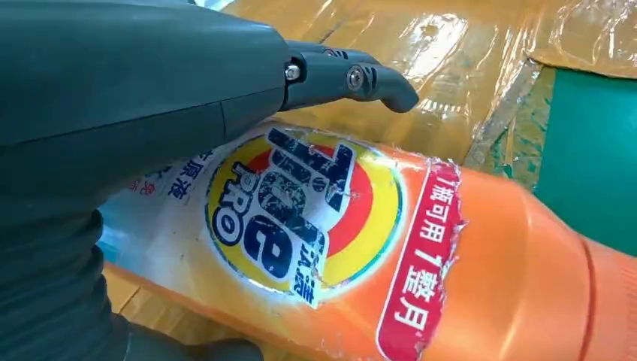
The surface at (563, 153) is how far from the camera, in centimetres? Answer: ~16.6 cm
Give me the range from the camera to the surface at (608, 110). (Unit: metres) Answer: ~0.177 m
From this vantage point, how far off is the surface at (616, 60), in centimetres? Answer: ~19.4 cm
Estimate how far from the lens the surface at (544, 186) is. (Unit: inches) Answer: ~6.2 in
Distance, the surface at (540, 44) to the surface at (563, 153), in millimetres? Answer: ~90 mm
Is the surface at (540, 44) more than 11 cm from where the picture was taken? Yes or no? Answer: yes
